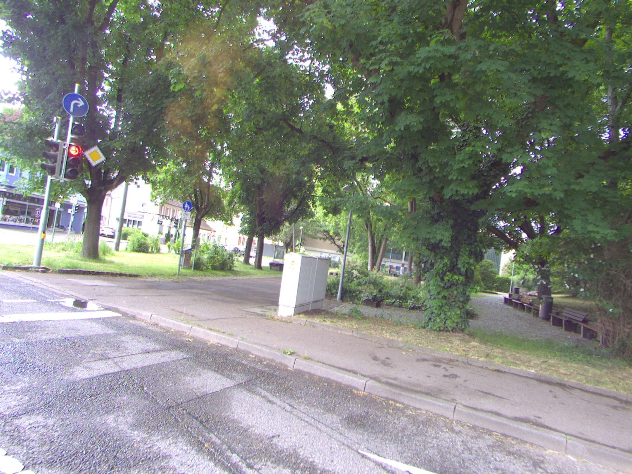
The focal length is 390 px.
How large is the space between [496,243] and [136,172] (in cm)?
2823

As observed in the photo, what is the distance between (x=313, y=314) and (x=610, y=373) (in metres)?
5.64

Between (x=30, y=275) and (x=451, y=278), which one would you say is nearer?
(x=451, y=278)

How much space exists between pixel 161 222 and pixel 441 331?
186 feet

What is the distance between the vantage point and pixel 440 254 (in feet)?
28.1

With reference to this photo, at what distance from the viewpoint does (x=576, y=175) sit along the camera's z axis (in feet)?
20.9

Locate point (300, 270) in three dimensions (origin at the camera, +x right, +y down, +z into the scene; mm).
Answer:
(-327, 700, 8321)

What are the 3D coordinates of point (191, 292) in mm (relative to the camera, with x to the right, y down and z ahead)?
(-3607, 1535, 11274)

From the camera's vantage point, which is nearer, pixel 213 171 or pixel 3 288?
pixel 3 288

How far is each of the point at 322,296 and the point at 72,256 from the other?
37.3ft

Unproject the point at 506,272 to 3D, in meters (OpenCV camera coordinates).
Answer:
(31.20, 5.60, 63.24)

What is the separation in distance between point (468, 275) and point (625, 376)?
3.12 m

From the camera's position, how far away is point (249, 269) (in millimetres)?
26328

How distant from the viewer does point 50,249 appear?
19.0 metres

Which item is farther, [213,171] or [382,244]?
[382,244]

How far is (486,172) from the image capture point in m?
8.25

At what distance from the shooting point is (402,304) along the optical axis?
15.2 meters

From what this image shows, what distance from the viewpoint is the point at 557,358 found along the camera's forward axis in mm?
7668

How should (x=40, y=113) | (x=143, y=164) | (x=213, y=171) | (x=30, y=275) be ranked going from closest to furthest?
(x=30, y=275) → (x=143, y=164) → (x=40, y=113) → (x=213, y=171)

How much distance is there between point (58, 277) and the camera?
1014 centimetres

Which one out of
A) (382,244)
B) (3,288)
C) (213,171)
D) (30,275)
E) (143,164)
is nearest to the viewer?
(3,288)

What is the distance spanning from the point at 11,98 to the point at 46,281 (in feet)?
30.6

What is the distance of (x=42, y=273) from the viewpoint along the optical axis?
34.4 feet
